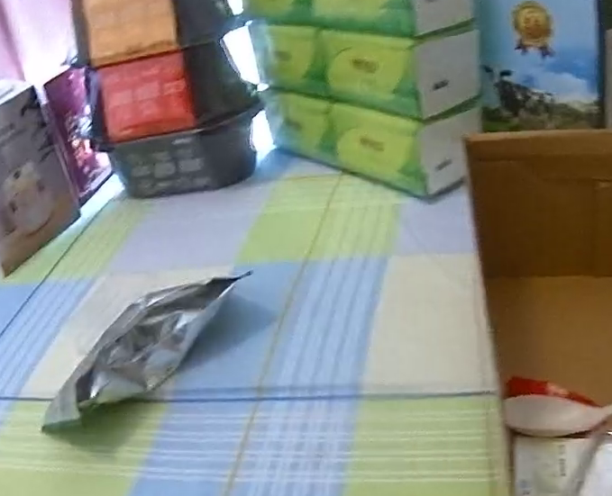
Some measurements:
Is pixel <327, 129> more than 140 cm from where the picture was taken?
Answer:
no
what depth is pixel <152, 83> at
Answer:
71.4 cm
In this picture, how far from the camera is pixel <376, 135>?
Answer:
68.5 cm
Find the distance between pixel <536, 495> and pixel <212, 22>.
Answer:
57.0 cm
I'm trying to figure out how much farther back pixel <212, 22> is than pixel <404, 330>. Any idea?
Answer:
18.2 cm
